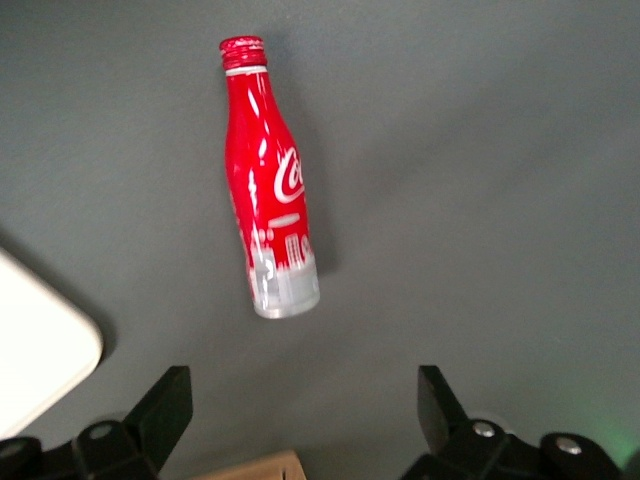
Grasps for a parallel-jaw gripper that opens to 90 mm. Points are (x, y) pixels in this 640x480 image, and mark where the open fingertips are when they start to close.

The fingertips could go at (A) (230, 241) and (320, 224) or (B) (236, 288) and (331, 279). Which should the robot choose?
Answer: A

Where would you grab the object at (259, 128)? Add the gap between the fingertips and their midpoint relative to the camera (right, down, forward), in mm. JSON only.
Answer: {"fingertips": [[215, 189], [317, 173]], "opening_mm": 71, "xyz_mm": [-40, -41, 267]}

